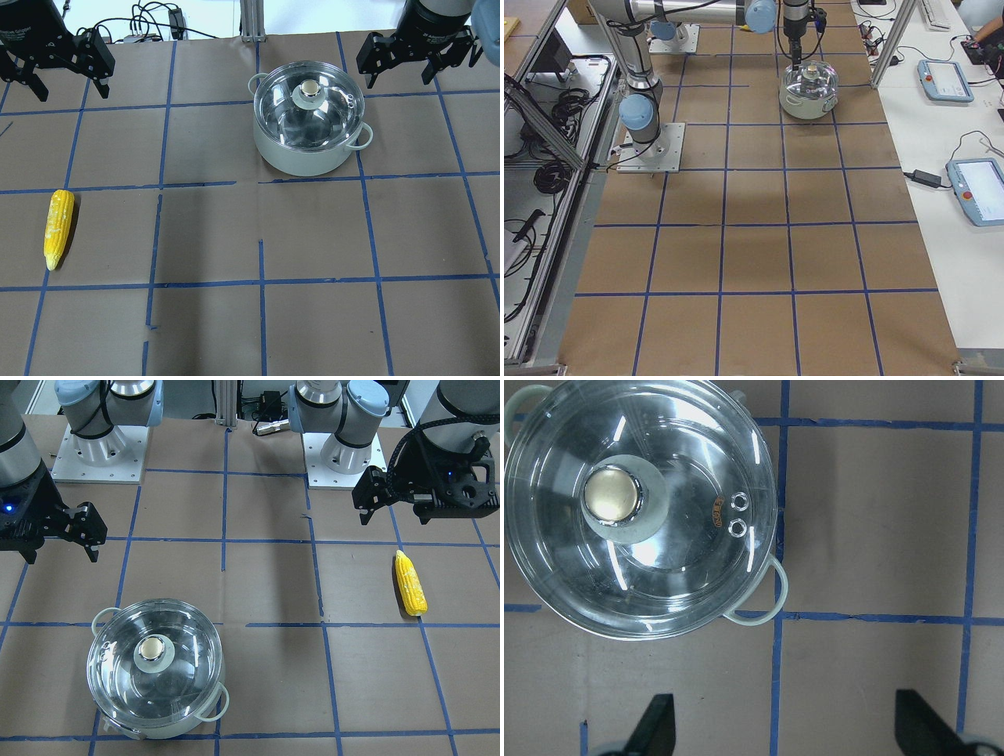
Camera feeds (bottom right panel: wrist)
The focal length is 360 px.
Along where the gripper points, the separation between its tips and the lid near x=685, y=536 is 264 mm.
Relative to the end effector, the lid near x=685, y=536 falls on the left.
